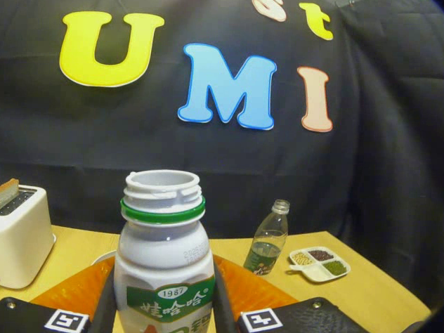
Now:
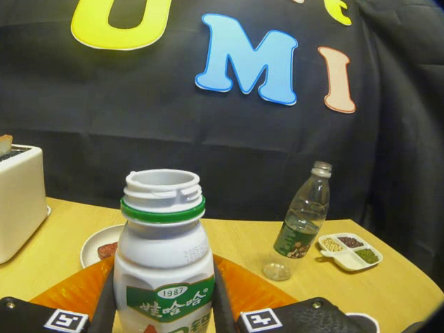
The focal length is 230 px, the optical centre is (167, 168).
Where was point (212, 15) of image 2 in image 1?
[194, 45]
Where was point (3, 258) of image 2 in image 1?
[26, 283]
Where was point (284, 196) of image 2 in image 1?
[263, 212]
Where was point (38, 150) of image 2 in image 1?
[42, 192]
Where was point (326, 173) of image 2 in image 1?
[283, 211]
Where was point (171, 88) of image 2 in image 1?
[156, 121]
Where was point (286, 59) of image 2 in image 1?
[264, 84]
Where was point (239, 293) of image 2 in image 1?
on the gripper
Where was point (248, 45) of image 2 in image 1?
[228, 74]
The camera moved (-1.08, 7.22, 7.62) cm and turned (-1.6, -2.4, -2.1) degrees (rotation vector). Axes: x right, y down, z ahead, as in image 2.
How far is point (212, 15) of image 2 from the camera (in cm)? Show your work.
Same point in image 1: (194, 45)
Lens distortion: too large to triangulate
Estimated depth: about 55.5 cm
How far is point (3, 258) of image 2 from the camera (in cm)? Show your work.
Same point in image 1: (26, 283)
Lens distortion: too large to triangulate
Estimated depth: about 25.6 cm
